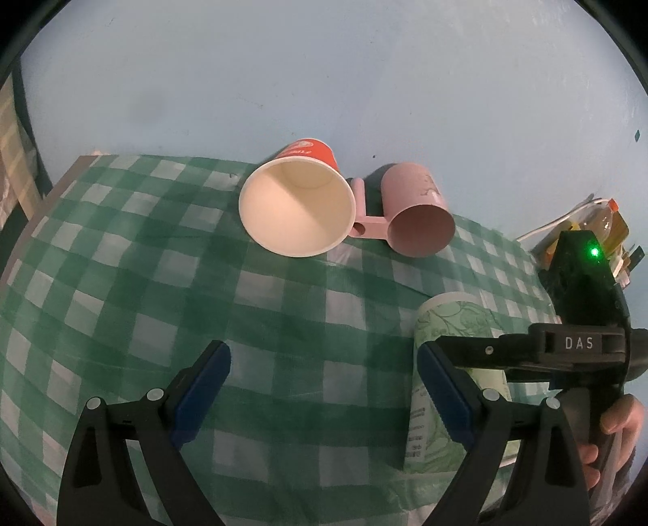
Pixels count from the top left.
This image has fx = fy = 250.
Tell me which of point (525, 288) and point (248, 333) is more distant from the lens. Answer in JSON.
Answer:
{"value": "point (525, 288)"}
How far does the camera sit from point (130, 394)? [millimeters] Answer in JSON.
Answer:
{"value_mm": 108}
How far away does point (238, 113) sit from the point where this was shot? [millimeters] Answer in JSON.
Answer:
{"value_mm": 220}
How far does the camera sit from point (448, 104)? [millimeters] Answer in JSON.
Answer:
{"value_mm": 211}
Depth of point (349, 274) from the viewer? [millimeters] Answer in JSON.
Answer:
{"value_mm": 223}
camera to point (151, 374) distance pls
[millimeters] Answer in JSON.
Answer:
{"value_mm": 122}
